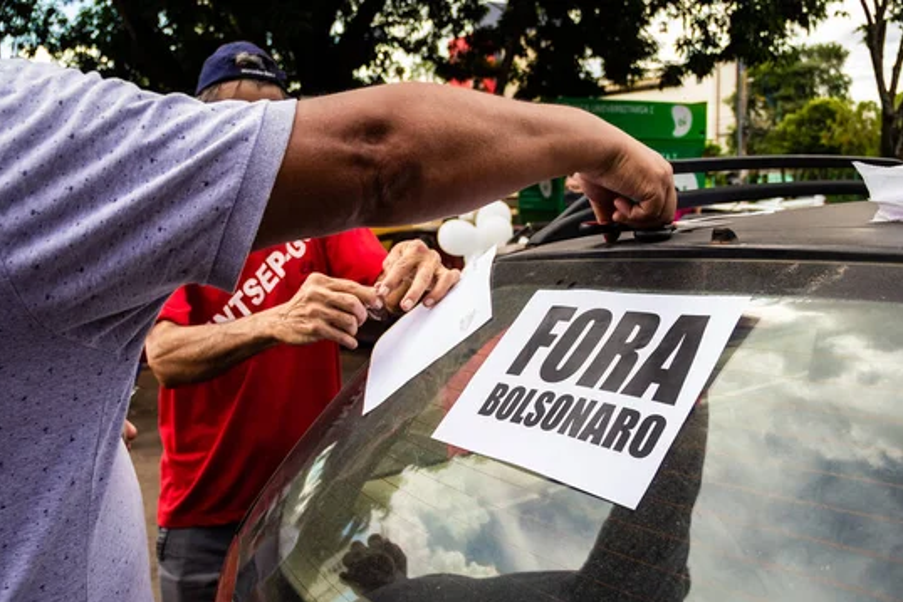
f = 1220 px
Estimate how far from the lens the red t-shirt @ (255, 389) is. [feet] Answer: 7.1 feet
Estimate how far from the lens the spot at (517, 513) is. [feet] Answer: 4.9 feet
Estimate how far from the lens the spot at (88, 555) is. [feet] Answer: 4.6 feet
Estimate how far from the lens the spot at (826, 547) is. [feet] Answer: 4.4 feet
Estimate how far from the lens the spot at (267, 138) is. [feet] Answer: 4.2 feet
